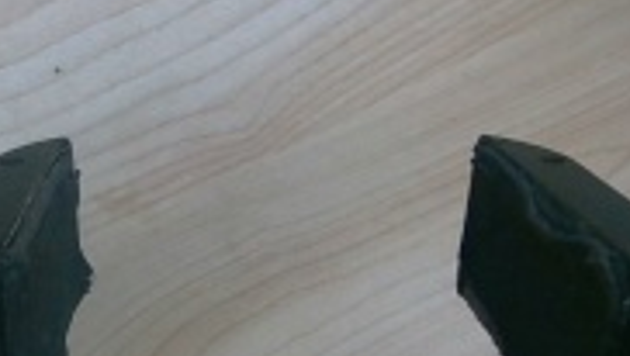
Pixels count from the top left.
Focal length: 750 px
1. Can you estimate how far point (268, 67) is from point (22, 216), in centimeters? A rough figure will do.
15
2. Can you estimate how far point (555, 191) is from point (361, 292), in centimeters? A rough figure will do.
13
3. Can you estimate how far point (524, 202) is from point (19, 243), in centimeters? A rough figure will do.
6
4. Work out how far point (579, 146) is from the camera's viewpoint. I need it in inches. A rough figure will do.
10
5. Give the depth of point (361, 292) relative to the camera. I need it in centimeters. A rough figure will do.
21
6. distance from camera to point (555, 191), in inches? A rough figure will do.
4
